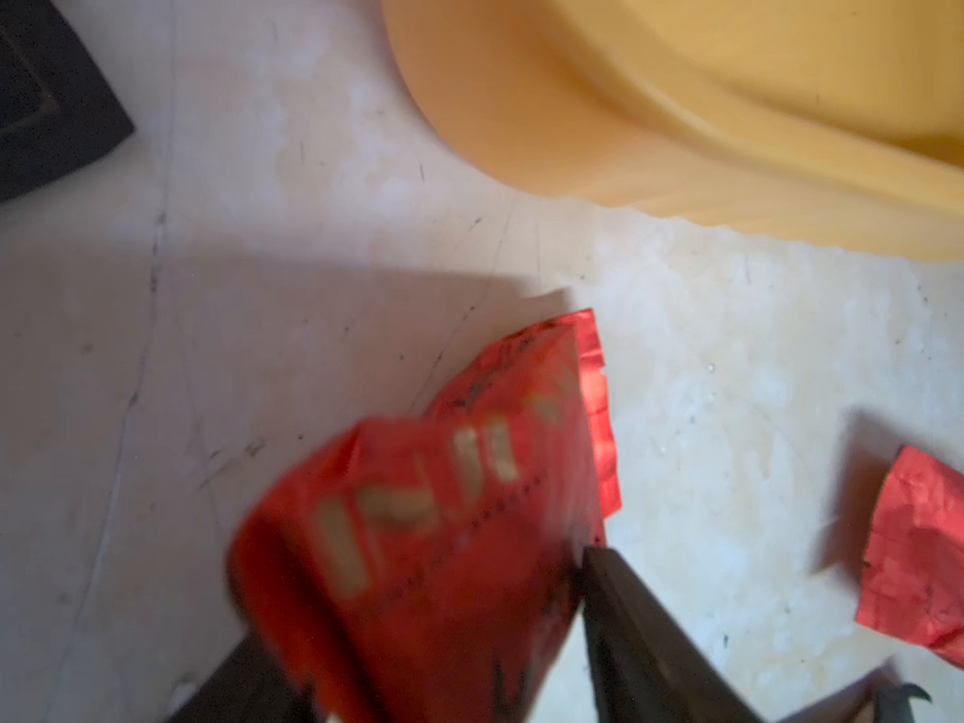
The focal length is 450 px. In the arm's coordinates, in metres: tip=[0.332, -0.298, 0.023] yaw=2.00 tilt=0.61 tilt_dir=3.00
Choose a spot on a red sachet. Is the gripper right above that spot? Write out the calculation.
Red sachet: at (952, 538)
Going straight down, the gripper lands at: (459, 573)
Gap right in the picture ≈ 0.172 m
Gap up in the picture ≈ -0.017 m, ignoring height (the point only appears above the landing spot because of the viewpoint)
Picture right, in the arm's axes = (cos(yaw), sin(yaw)) = (cos(2.00), sin(2.00)) = (-0.416, 0.909)
Picture up, in the arm's axes = (-sin(yaw), cos(yaw)) = (-0.909, -0.416)
Move = gap right × picture right + gap up × picture up = 0.172 × (-0.416, 0.909) + (-0.017) × (-0.909, -0.416) = (-0.056, 0.163) m
Goal = tip + move = (0.332, -0.298) + (-0.056, 0.163) = (0.276, -0.135) m
Length of the move = √((-0.056)² + 0.163²) = 0.172 m
Lined up (within 0.02 m)? 0.172 ≥ 0.02, so no
